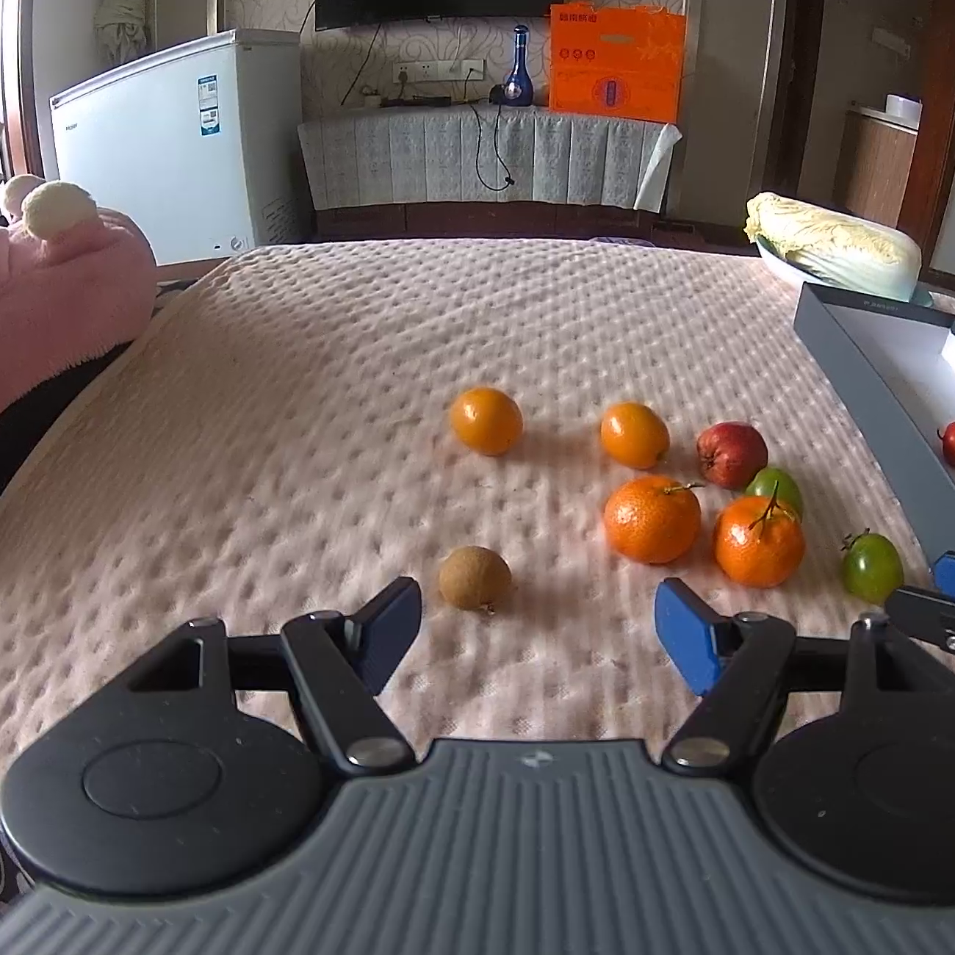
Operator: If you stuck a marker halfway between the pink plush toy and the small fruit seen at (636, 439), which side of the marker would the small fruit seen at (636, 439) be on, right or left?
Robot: right
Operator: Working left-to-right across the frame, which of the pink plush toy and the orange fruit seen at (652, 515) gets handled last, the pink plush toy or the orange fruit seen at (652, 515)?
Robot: the orange fruit
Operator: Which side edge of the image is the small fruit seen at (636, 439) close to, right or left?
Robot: right
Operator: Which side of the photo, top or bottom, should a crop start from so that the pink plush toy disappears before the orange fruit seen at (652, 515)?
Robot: top
